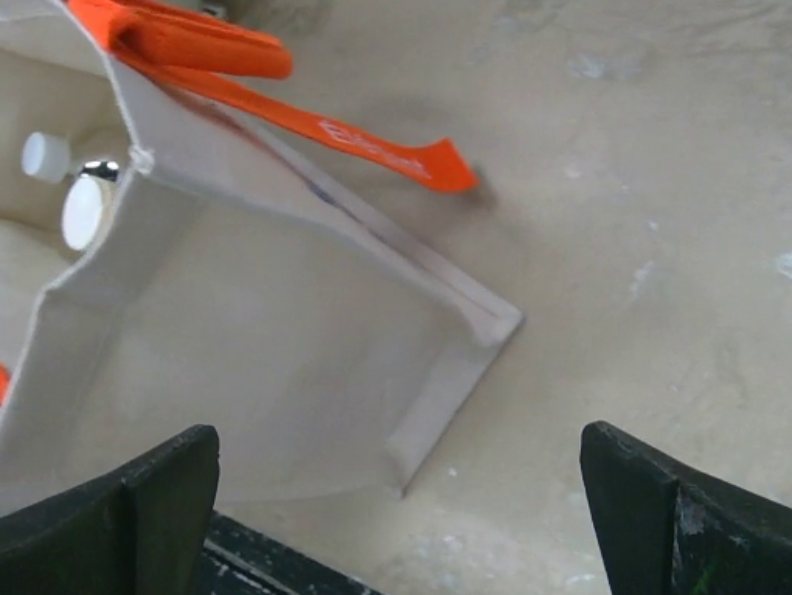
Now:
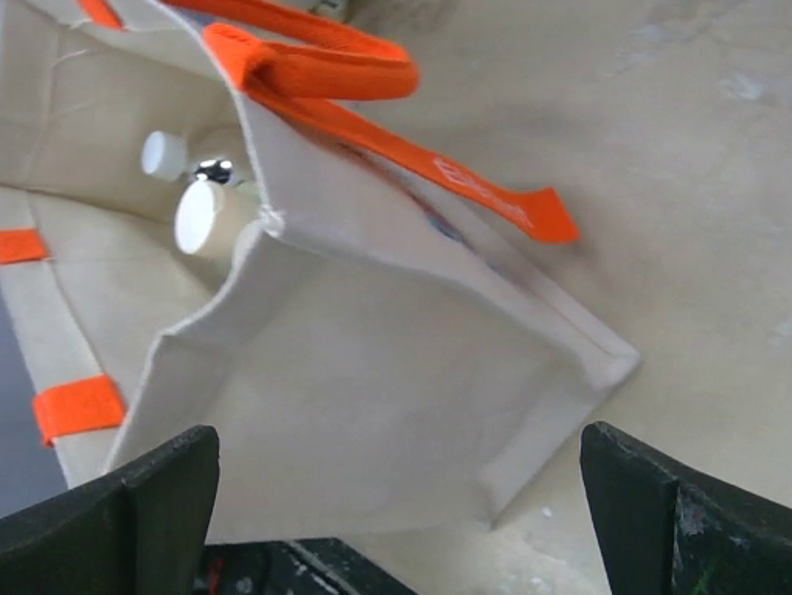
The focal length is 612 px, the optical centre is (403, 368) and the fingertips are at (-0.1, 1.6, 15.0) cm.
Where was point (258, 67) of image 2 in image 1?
[123, 31]
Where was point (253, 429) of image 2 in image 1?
[153, 393]
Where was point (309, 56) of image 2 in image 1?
[177, 26]
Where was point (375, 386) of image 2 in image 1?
[270, 346]
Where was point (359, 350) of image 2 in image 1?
[250, 309]
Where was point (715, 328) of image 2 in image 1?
[583, 281]
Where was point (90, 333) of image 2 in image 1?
out of view
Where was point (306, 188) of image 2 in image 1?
[176, 134]
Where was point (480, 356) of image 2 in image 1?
[368, 314]
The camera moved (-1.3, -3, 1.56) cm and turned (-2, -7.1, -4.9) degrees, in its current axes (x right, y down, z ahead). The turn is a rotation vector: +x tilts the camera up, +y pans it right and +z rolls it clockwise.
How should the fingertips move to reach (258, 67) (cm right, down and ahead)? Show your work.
Match in image 1: (123, 31)
Lens distortion: small
Without the rotation = (123, 31) rotated by (2, 7.1, 4.9) degrees = (235, -1)
Parallax in y = -1 - 67 = -68 px
Pixels from centre = -1 - 368 = -369 px
Depth = (focal length * move down - pixels from centre * move ahead) / parallax = (612 * (-3) - (-369) * 1.56) / (-68) = (-1836 - (-575.64)) / (-68) = -1260.36 / (-68) = 18.5 cm
Right of the camera = (x - centre x) * depth / focal length = (258 - 403) * 18.5 / 612 = -4.4 cm
Down from the camera = (y - centre y) * depth / focal length = (67 - 368) * 18.5 / 612 = -9.1 cm
Offset = (right, down, depth) - fingertips = (-4.4, -9.1, 18.5) - (-0.1, 1.6, 15.0) = (-4.3, -10.7, 3.5) cm
Is that point where the fingertips would close? no
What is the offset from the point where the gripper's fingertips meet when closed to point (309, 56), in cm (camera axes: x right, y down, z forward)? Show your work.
Match in image 1: (177, 26)
Lens distortion: small
Without the rotation = (177, 26) rotated by (2, 7.1, 4.9) degrees = (286, -5)
Parallax in y = -5 - 56 = -61 px
Pixels from centre = -5 - 368 = -373 px
Depth = (focal length * move down - pixels from centre * move ahead) / parallax = (612 * (-3) - (-373) * 1.56) / (-61) = (-1836 - (-581.88)) / (-61) = -1254.12 / (-61) = 20.6 cm
Right of the camera = (x - centre x) * depth / focal length = (309 - 403) * 20.6 / 612 = -3.2 cm
Down from the camera = (y - centre y) * depth / focal length = (56 - 368) * 20.6 / 612 = -10.5 cm
Offset = (right, down, depth) - fingertips = (-3.2, -10.5, 20.6) - (-0.1, 1.6, 15.0) = (-3.1, -12.1, 5.6) cm
Is that point where the fingertips would close? no
